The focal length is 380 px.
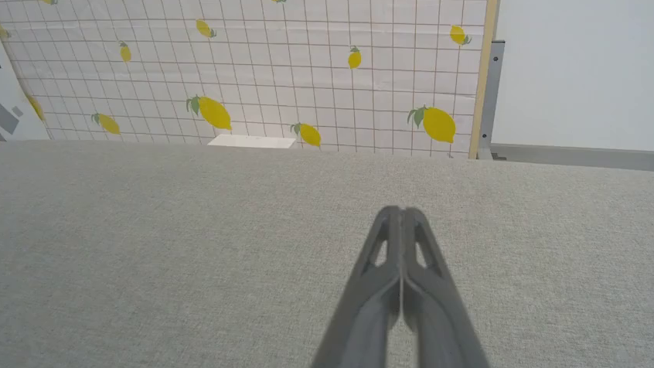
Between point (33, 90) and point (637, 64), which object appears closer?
point (637, 64)

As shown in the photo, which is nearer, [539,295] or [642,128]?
[539,295]

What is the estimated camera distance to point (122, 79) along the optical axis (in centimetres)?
109.4

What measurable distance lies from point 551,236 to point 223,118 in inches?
36.89

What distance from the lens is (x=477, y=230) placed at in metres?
0.308

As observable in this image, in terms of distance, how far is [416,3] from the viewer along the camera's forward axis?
2.610 feet

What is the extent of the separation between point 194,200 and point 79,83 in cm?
97.6

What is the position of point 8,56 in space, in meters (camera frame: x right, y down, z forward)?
(-0.868, -0.349, 1.147)

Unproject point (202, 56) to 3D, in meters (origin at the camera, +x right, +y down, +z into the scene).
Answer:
(-0.303, -0.315, 0.995)

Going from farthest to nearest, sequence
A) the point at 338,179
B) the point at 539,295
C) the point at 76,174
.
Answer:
1. the point at 76,174
2. the point at 338,179
3. the point at 539,295

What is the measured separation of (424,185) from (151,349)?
0.264 metres

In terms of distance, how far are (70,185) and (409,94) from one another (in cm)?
69.3

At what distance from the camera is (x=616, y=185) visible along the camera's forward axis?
14.21 inches

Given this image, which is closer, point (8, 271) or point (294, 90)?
point (8, 271)

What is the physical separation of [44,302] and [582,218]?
42.5 cm

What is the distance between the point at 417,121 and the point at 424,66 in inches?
5.39

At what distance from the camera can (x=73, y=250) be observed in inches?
13.16

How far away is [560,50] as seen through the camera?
88.9 cm

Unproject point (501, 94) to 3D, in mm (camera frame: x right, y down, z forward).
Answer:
(479, -246, 989)

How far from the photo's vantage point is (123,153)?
0.509 m

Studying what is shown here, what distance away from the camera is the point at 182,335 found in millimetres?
252

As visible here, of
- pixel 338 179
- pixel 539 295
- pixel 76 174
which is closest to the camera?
pixel 539 295

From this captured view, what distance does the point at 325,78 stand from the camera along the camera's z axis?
94.0cm
